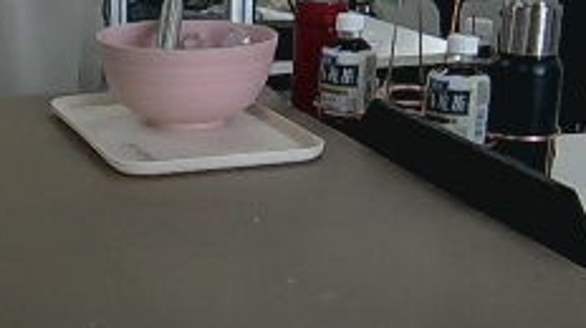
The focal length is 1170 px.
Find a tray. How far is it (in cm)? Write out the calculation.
Location: (261, 137)
Endpoints: (77, 131), (322, 148)
Size in the image = sqrt((322 - 77)^2 + (148 - 131)^2) = 246 px
True size: about 24.7 cm
Depth = focal length * true size / size in the image = 1170 * 24.7 / 246 = 117.5 cm
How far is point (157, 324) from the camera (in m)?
0.755
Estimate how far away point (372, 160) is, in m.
1.134
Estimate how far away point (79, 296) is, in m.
0.802
